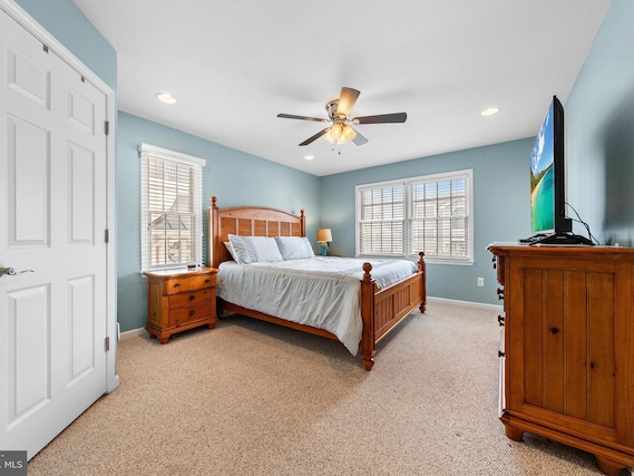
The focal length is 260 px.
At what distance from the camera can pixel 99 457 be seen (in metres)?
1.28

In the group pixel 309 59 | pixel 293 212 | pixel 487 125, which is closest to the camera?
pixel 309 59

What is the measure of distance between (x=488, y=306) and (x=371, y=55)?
151 inches

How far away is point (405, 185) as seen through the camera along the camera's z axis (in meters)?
4.89

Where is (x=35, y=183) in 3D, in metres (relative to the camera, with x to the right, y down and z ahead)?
(-1.43, -0.28, 1.28)

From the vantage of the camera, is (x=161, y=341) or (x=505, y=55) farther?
(x=161, y=341)

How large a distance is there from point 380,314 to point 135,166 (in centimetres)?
318

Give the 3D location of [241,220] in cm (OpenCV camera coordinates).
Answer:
(-120, -28, 411)

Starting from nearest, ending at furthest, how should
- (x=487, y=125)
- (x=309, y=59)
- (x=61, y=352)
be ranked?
1. (x=61, y=352)
2. (x=309, y=59)
3. (x=487, y=125)

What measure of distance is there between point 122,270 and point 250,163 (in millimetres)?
2449

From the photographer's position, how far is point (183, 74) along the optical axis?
2.24 meters

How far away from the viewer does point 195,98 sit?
264cm

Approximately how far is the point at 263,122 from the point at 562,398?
3.41 m

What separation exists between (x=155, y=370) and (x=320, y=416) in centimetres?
146

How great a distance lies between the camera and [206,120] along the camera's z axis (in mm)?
3141

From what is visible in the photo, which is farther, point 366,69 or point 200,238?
point 200,238

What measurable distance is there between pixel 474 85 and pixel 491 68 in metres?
0.24

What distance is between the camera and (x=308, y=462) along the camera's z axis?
131 centimetres

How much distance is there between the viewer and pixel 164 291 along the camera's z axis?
2748 millimetres

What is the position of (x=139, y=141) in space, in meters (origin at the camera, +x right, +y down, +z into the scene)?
(-2.11, -1.15, 3.04)

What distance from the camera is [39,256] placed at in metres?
1.30

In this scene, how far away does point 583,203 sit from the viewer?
7.69 ft

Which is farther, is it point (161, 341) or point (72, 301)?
point (161, 341)
